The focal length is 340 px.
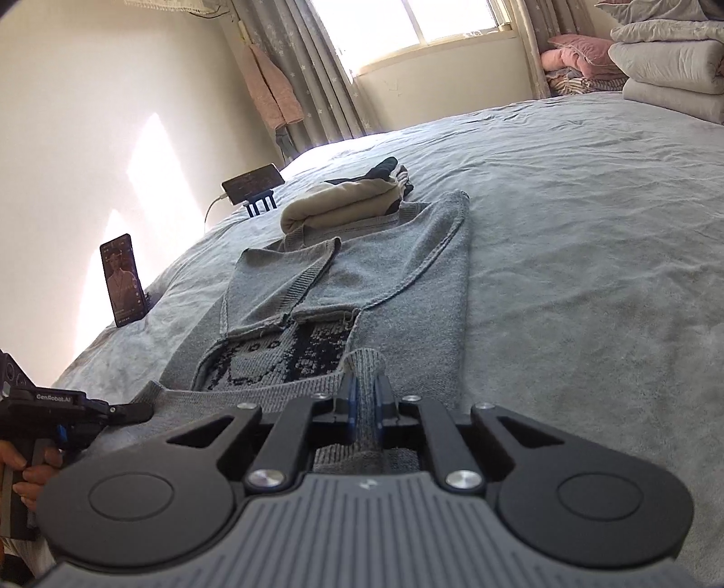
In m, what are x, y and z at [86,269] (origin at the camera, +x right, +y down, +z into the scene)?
(-1.087, -0.118, 0.973)

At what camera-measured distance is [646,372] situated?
0.129 meters

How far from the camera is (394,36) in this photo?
6.481 ft

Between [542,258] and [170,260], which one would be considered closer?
[542,258]

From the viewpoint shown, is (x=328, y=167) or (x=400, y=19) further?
(x=400, y=19)

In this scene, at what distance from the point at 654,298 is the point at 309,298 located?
0.288 m

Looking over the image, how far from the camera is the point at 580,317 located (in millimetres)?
180

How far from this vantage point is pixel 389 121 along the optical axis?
89.72 inches

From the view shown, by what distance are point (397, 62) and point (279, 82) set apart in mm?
864

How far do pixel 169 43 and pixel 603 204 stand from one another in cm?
239.7

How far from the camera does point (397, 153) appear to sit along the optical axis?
2.911 ft

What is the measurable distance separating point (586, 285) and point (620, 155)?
387 millimetres

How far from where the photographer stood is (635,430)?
0.110m

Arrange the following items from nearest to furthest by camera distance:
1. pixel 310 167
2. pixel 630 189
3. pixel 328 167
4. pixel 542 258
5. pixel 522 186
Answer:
pixel 542 258
pixel 630 189
pixel 522 186
pixel 328 167
pixel 310 167

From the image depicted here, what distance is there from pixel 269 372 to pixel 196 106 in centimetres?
213.6

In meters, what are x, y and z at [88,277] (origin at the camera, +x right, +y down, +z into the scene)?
(-1.078, -0.090, 0.984)

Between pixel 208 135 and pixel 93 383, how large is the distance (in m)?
1.926

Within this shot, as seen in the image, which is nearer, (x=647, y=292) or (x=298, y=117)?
(x=647, y=292)

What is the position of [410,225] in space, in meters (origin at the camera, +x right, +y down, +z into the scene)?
(0.053, -0.088, 0.385)

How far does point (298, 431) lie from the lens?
8.0 cm

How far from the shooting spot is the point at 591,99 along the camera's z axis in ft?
3.053

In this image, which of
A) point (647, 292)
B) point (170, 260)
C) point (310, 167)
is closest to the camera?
point (647, 292)

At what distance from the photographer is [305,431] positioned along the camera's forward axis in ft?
0.267
